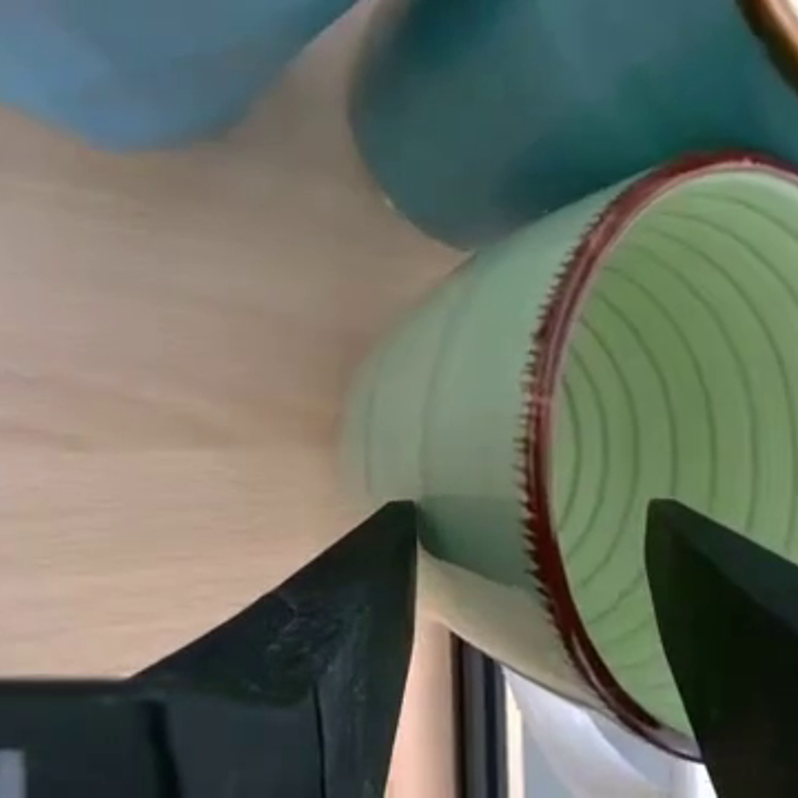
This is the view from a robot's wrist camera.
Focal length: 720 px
1. When a scanner sweeps this picture from top to bottom, does it reach the teal mug at (655, 109) later than the green mug at (701, 420)?
(A) no
(B) yes
A
2. Suppose the image is a map with north at the bottom. Is the green mug at (701, 420) north of the teal mug at (655, 109)?
(A) no
(B) yes
B
